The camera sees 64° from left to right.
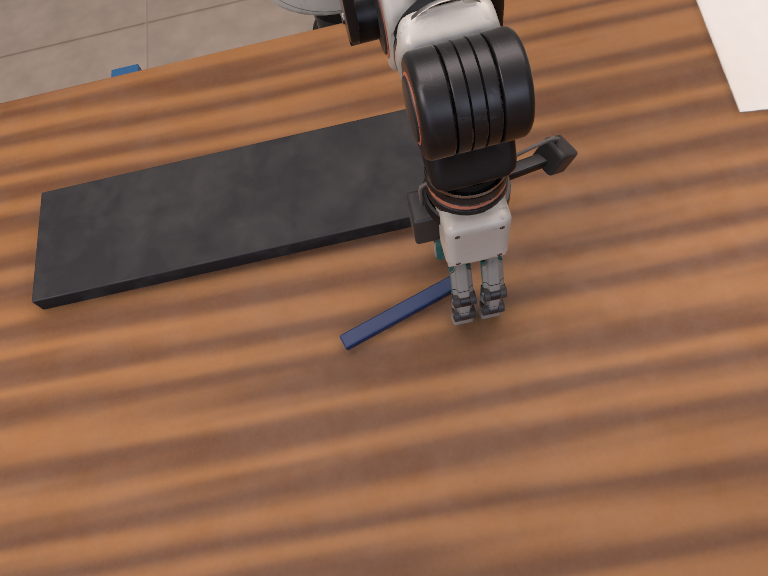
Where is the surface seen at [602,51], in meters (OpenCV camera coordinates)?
(0.269, -0.291, 0.752)

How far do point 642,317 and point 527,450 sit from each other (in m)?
0.175

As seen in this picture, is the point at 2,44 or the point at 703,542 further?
the point at 2,44

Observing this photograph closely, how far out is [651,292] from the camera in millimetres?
606

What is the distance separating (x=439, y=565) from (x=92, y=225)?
523 millimetres

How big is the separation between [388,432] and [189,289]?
274 mm

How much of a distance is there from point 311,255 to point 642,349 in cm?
35.2

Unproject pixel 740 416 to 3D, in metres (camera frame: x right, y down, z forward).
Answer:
(0.318, 0.115, 0.544)

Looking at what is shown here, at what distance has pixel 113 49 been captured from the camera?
200.8cm

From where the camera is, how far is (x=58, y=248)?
69.2 centimetres

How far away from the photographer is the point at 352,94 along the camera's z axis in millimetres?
771

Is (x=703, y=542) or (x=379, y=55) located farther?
(x=379, y=55)

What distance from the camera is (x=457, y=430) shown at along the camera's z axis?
22.40 inches

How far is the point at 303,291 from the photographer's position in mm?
654

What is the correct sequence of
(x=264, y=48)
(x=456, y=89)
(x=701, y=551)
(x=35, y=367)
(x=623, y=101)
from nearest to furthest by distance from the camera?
(x=456, y=89), (x=701, y=551), (x=35, y=367), (x=623, y=101), (x=264, y=48)

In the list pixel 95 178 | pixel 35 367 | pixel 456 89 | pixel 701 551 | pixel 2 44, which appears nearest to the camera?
pixel 456 89

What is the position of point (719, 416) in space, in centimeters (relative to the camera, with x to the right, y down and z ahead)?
(30.0, 11.5, 54.6)

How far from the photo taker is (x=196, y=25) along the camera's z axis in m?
2.011

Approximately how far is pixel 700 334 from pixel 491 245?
248 millimetres

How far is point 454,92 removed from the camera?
0.361m

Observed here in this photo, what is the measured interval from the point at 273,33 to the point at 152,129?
131.4 centimetres

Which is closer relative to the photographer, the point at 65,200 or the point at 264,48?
the point at 65,200

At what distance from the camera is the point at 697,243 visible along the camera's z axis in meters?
0.623
